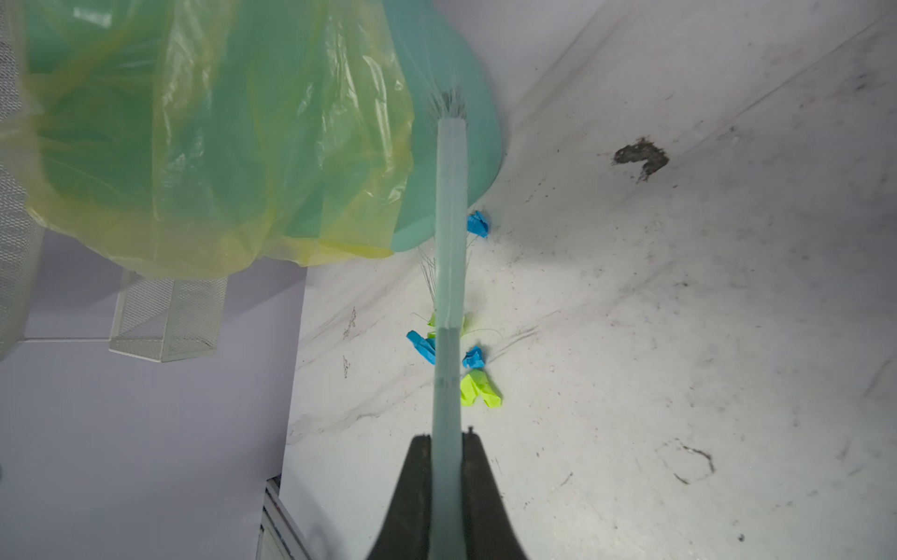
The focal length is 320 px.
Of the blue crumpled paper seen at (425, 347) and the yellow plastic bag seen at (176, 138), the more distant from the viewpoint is the blue crumpled paper.
